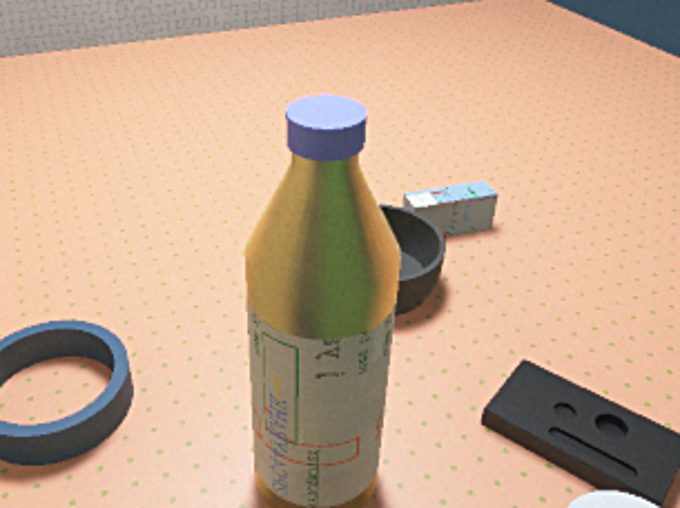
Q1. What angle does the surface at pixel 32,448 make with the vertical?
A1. 0°.

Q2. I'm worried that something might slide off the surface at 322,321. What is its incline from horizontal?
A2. 90°.

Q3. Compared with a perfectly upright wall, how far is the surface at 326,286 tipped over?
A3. 25°.

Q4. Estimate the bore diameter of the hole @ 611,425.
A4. 0.017 m.

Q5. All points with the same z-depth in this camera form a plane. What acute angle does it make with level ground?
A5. 54°.

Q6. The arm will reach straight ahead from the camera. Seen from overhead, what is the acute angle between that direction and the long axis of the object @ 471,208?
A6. 69°.

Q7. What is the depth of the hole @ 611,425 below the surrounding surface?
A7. 0.007 m.

